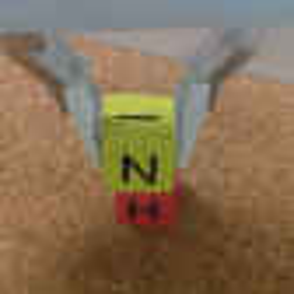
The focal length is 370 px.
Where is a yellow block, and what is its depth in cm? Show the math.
Location: (138, 145)
Opposite edges: (103, 143), (173, 143)
Apparent size = 173 − 103 = 70 px
Physical size ≈ 3.2 cm
Distance = focal length × physical size / apparent size = 370 × 3.2 / 70 = 16.9 cm
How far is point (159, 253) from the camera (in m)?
0.210
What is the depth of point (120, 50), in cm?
33.1
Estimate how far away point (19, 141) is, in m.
0.258
